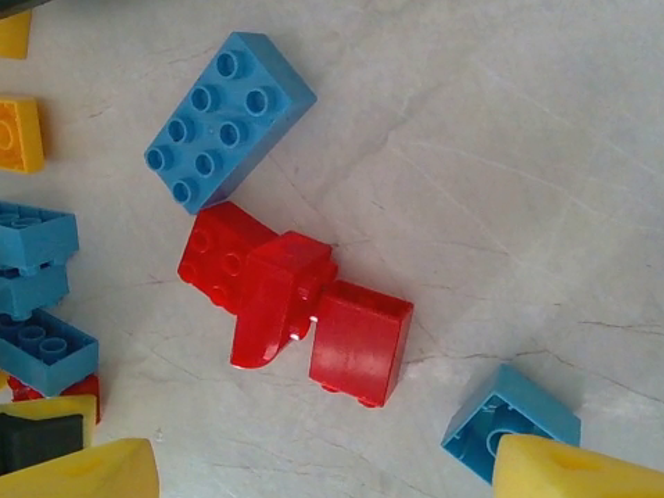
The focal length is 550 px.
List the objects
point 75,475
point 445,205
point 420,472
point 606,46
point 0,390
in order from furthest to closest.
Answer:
point 0,390, point 420,472, point 445,205, point 606,46, point 75,475

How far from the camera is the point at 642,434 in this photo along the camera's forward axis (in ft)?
0.592

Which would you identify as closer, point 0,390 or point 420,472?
point 420,472

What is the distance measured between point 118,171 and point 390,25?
0.139 m

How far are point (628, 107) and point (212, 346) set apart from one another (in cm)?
18.9

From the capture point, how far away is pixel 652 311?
169 mm

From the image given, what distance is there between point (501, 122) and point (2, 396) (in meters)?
0.333

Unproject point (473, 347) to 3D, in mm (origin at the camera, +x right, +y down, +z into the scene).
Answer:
(51, 35, 197)

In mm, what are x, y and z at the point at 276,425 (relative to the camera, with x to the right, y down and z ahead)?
(-26, 81, 248)

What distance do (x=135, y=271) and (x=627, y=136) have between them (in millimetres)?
209

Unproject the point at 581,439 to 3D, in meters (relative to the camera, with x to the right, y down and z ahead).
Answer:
(0.087, 0.066, 0.190)

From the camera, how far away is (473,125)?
175 millimetres

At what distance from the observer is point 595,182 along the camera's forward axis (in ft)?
0.542

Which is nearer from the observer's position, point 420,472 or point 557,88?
point 557,88

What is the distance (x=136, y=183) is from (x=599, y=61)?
186 mm

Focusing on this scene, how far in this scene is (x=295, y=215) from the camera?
0.212 m

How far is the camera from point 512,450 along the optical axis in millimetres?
86

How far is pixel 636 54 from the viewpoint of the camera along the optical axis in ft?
0.499

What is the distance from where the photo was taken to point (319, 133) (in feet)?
0.650

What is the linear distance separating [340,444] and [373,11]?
0.172m

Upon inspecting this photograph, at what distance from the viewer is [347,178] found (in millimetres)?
199

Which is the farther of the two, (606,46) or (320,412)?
(320,412)

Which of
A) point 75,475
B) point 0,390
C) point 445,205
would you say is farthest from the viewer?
point 0,390
